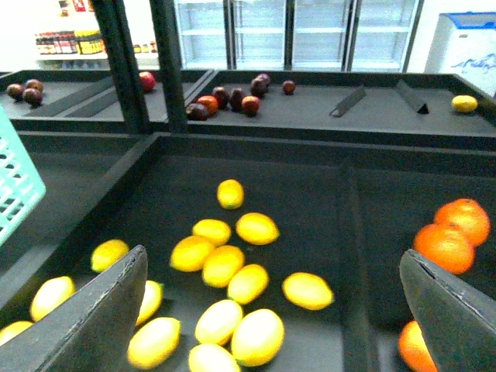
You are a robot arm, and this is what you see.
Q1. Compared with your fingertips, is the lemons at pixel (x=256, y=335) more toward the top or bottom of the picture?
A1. The lemons at pixel (x=256, y=335) is closer to the bottom edge than the fingertips.

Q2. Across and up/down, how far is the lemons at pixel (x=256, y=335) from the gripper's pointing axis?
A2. Move the gripper 0.003 m right and 0.319 m down.

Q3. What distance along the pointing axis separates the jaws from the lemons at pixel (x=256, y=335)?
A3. Roughly 0.193 m ahead of the tips.

